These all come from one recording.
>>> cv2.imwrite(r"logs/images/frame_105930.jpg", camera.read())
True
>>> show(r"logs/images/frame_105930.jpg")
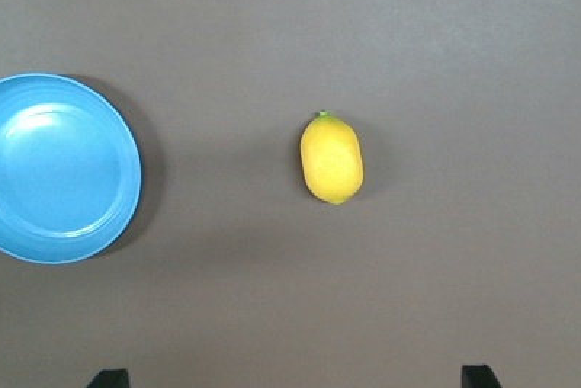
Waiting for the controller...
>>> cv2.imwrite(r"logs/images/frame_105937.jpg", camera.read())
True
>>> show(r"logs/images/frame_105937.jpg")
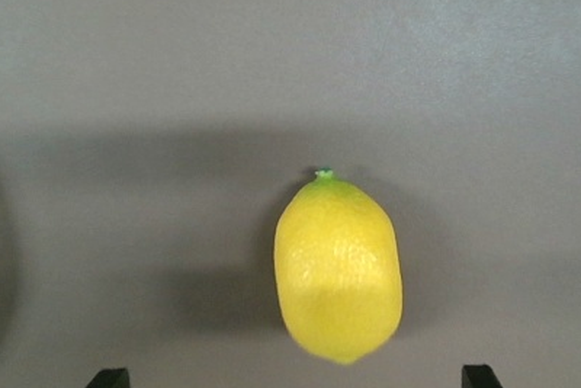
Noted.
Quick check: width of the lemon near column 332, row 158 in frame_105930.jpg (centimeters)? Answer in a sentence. To grasp the lemon near column 332, row 158 in frame_105930.jpg, the gripper must open about 6.1 centimetres.
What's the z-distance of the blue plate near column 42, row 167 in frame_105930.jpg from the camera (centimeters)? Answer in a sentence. The z-distance from the camera to the blue plate near column 42, row 167 in frame_105930.jpg is 59.1 centimetres.
